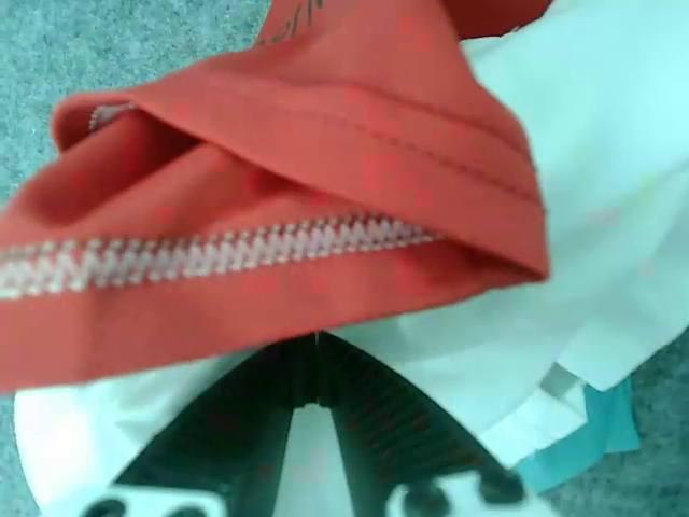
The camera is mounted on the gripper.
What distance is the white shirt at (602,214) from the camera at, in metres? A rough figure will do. 0.11 metres.
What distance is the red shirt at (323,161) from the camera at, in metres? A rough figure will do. 0.07 metres.
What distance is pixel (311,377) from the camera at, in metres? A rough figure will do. 0.12 metres.
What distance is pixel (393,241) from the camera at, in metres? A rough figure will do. 0.08 metres.
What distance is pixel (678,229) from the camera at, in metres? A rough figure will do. 0.14 metres.
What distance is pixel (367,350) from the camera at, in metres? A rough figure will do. 0.13 metres.
